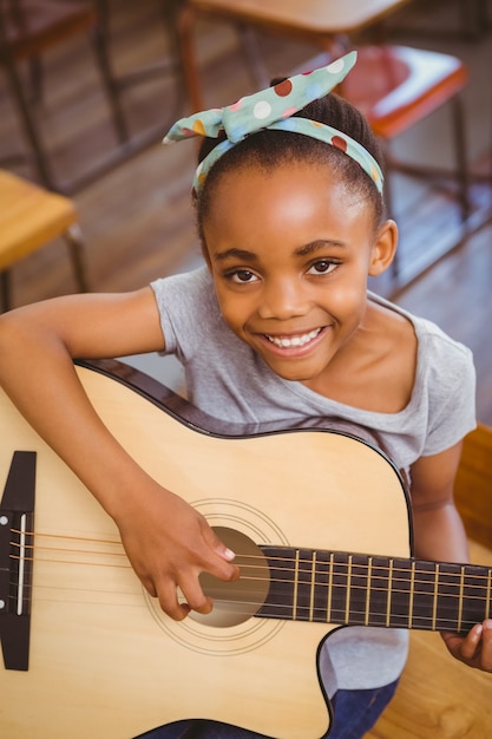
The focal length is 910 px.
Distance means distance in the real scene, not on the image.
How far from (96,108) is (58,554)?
10.0 feet

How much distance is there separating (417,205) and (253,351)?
6.42ft

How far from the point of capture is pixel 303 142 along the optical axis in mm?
902

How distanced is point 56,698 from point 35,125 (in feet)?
9.99

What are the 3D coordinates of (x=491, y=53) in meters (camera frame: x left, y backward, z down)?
(-1.00, -3.72, -1.29)

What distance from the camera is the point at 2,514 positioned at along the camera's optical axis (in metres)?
1.08

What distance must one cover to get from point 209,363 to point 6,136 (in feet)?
9.53

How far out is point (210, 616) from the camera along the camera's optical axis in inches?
41.4

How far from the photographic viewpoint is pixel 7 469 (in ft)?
3.61

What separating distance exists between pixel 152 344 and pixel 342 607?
15.2 inches

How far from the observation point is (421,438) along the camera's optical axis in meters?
1.08

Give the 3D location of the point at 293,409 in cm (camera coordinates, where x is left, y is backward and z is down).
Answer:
(-6, -109, 5)

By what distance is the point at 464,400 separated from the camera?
3.57 feet

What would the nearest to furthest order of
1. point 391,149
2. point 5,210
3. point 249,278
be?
1. point 249,278
2. point 5,210
3. point 391,149

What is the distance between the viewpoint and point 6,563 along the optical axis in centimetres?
108

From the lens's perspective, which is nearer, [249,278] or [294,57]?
[249,278]

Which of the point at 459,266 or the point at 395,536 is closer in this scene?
the point at 395,536

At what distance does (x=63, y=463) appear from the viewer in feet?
3.61

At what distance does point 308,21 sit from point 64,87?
2.01 metres

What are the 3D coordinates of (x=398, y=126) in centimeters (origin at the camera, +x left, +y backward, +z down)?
(-40, -238, -63)

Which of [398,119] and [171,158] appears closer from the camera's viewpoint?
[398,119]

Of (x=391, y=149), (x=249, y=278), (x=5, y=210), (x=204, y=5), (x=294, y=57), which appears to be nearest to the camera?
(x=249, y=278)

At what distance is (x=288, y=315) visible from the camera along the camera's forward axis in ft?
3.04
